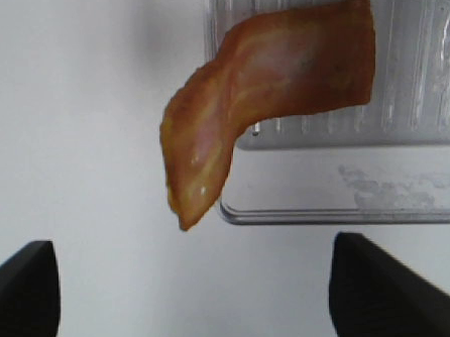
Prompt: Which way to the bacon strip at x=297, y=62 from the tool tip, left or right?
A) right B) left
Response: A

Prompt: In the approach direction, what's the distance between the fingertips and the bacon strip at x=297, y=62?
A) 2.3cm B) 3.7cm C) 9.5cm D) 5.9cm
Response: C

